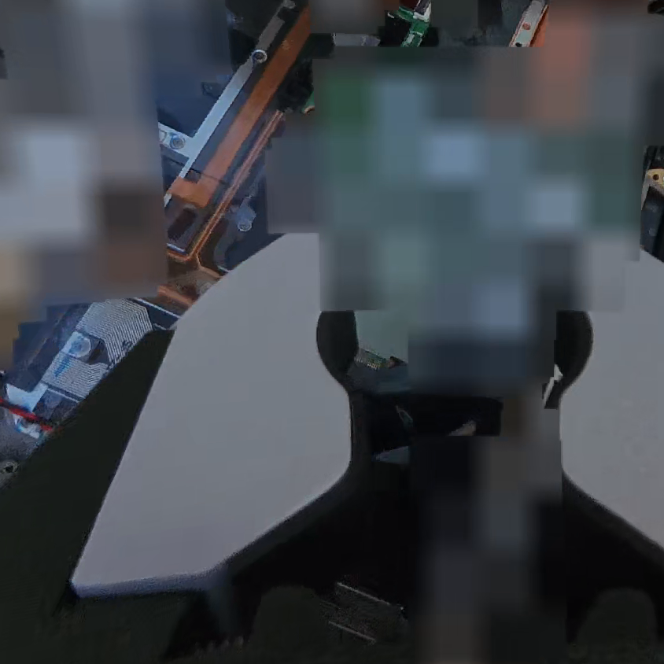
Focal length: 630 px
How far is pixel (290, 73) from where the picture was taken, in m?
Around 0.179 metres
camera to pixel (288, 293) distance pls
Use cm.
Around 10.3 centimetres
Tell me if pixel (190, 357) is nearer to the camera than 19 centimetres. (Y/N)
Y
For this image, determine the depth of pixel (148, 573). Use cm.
Around 6.9 centimetres
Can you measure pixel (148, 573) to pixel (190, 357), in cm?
Around 3.1 centimetres
